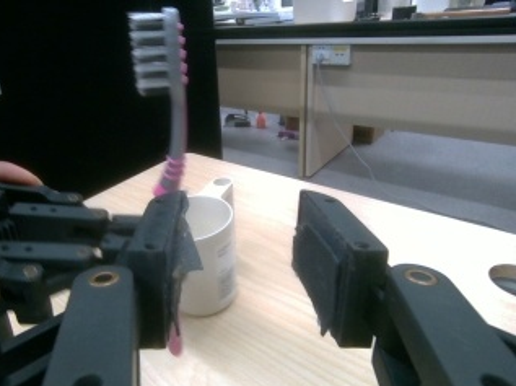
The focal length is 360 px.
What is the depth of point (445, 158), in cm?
190.4
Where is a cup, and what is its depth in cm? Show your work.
Location: (209, 285)
Edge pixels: (207, 186), (207, 315)
Size in the image = 315 - 186 = 129 px
Physical size: about 12.5 cm
Depth = focal length * physical size / size in the image = 360 * 12.5 / 129 = 34.9 cm
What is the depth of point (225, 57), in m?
1.864
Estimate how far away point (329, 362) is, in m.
0.287
